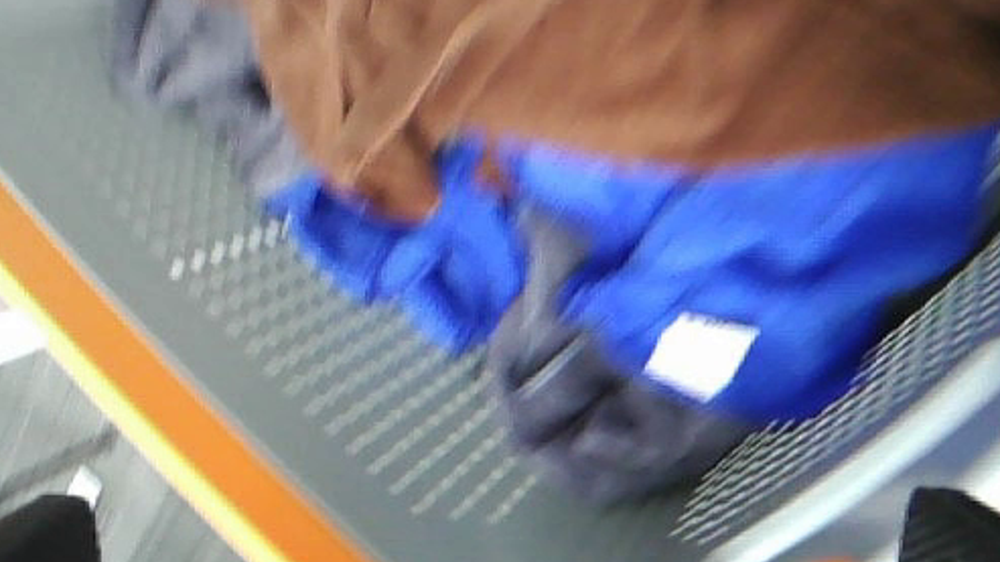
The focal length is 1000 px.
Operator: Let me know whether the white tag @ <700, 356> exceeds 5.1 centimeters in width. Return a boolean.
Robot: false
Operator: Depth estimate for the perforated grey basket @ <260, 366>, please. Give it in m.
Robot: roughly 0.358 meters
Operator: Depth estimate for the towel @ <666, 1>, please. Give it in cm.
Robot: roughly 31.1 centimeters
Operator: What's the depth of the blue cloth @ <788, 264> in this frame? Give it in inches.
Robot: roughly 12.8 inches
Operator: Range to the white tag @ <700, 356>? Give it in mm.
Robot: roughly 348 millimeters
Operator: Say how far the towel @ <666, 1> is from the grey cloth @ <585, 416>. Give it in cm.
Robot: roughly 16.0 centimeters
